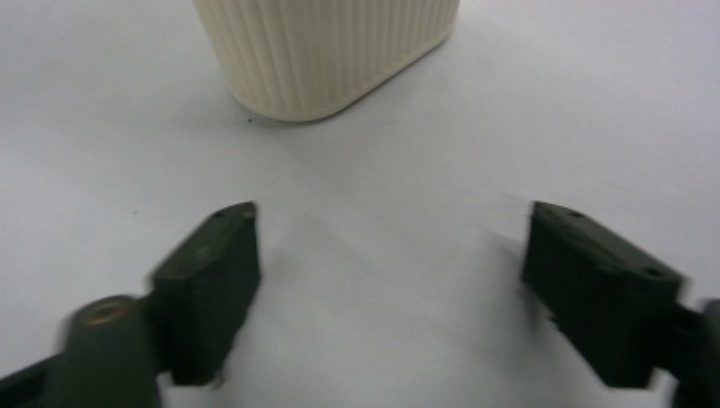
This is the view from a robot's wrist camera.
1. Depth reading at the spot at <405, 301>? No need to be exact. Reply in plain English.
It's 0.10 metres away.
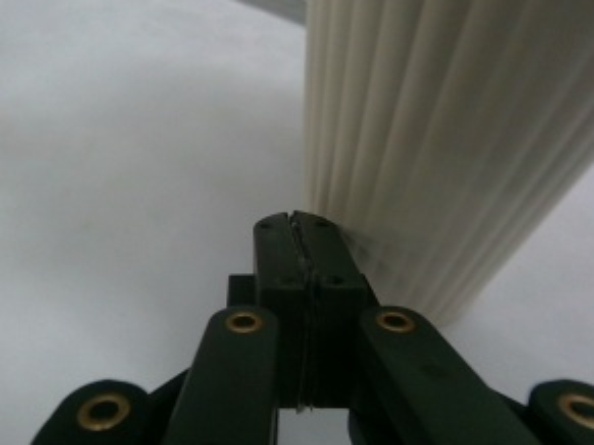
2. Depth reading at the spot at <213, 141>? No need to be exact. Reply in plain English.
It's 0.17 metres away.
